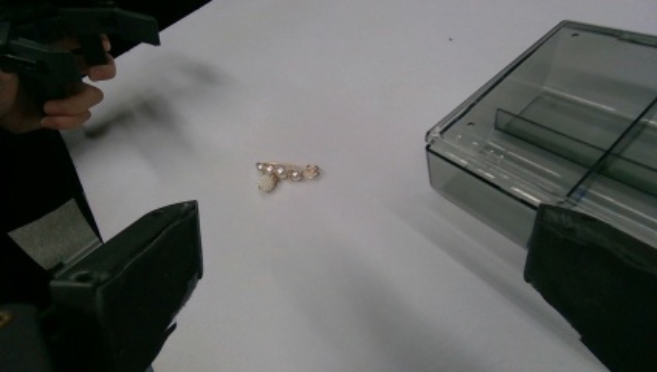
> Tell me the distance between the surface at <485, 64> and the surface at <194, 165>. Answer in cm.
about 25.6 cm
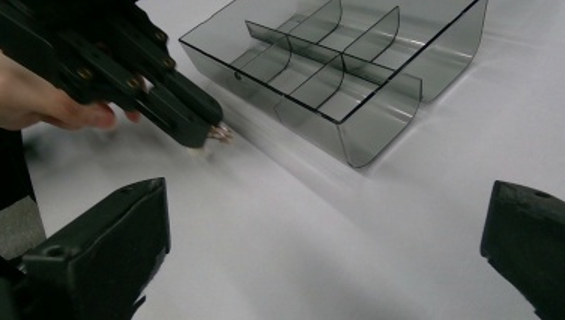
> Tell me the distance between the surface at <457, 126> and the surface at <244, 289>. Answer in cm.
about 14.6 cm
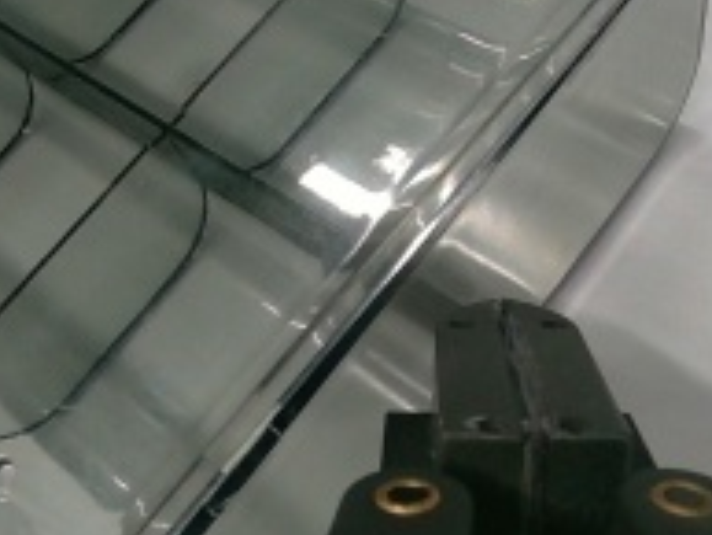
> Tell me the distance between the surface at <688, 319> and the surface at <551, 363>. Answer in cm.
about 4.5 cm
